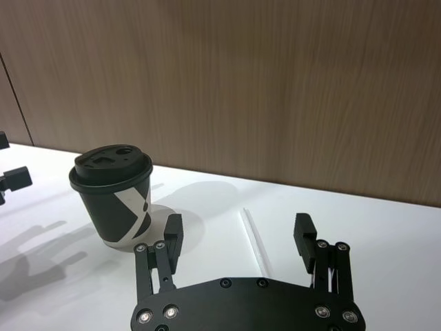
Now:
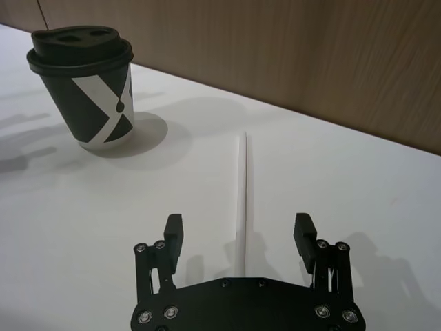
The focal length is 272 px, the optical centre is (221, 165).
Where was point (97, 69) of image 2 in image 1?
[133, 183]
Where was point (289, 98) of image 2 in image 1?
[267, 174]
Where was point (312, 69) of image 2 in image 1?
[282, 150]
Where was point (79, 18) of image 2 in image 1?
[69, 129]
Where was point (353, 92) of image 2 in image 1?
[316, 163]
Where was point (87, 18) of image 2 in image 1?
[78, 128]
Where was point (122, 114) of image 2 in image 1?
[147, 212]
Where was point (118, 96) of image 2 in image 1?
[145, 199]
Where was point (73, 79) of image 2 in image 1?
[115, 193]
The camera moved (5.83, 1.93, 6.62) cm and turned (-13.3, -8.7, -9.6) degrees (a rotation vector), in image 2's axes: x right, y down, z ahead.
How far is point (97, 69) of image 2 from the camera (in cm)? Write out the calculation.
In image 1: (133, 183)
Lens distortion: small
Corrected for the turn = (133, 183) rotated by (13.3, 8.7, 9.6) degrees = (179, 109)
Shift in x = 179 - 97 = 82 px
Pixels from centre = 179 - 221 = -42 px
Depth = (focal length × move right - pixels from centre × move ahead) / shift = (272 × 5.83 - (-42) × 6.62) / 82 = (1585.76 - (-278.04)) / 82 = 1863.8 / 82 = 22.7 cm
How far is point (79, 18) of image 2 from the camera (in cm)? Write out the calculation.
In image 1: (69, 129)
Lens distortion: small
Corrected for the turn = (69, 129) rotated by (13.3, 8.7, 9.6) degrees = (124, 44)
Shift in x = 124 - 79 = 45 px
Pixels from centre = 124 - 221 = -97 px
Depth = (focal length × move right - pixels from centre × move ahead) / shift = (272 × 5.83 - (-97) × 6.62) / 45 = (1585.76 - (-642.14)) / 45 = 2227.9 / 45 = 49.5 cm
